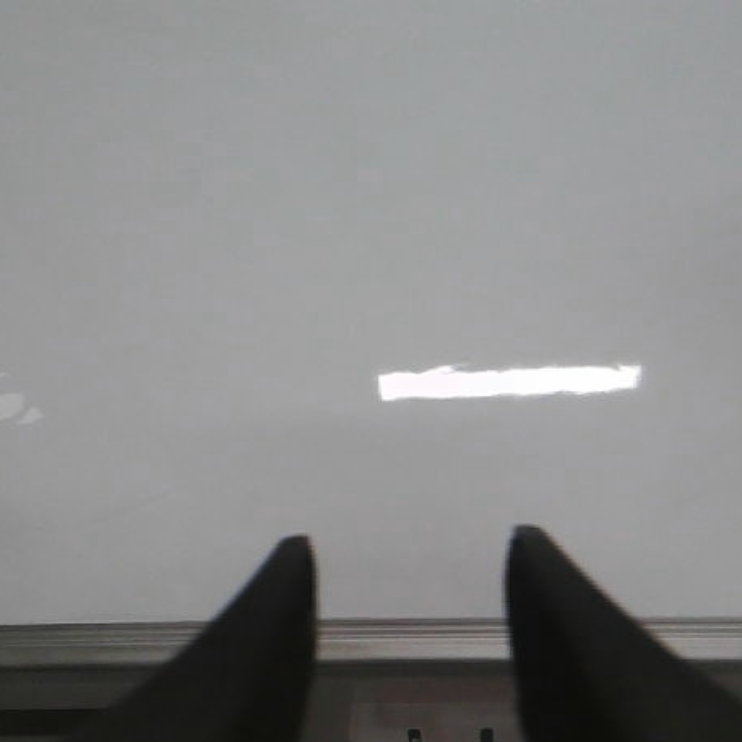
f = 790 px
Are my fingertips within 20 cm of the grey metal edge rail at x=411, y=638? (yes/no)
no

